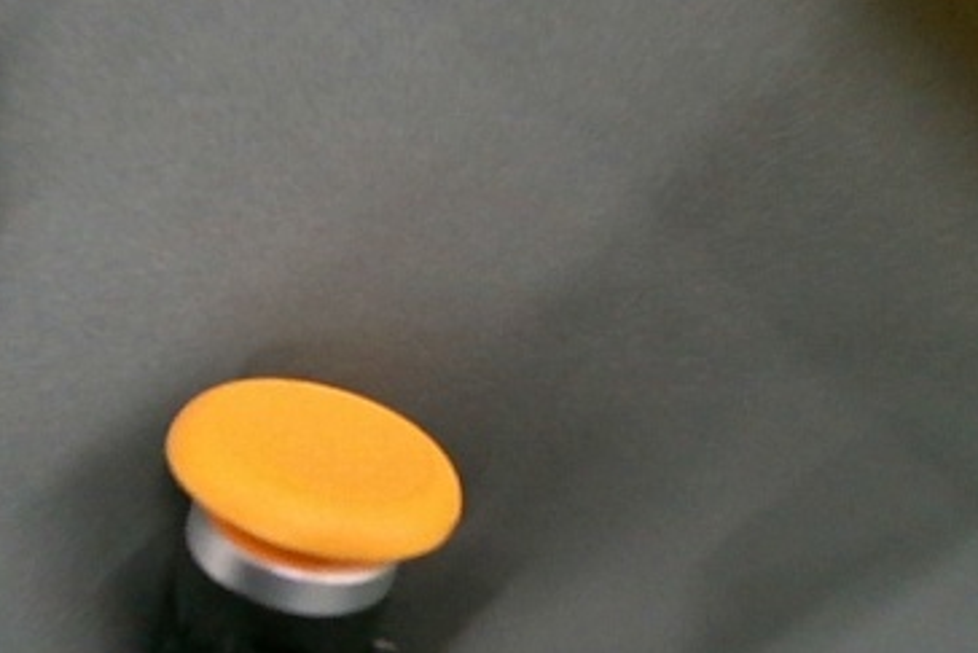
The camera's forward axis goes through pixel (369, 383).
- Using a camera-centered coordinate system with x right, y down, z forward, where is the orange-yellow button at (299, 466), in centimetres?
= (-0.9, 1.1, 13.7)
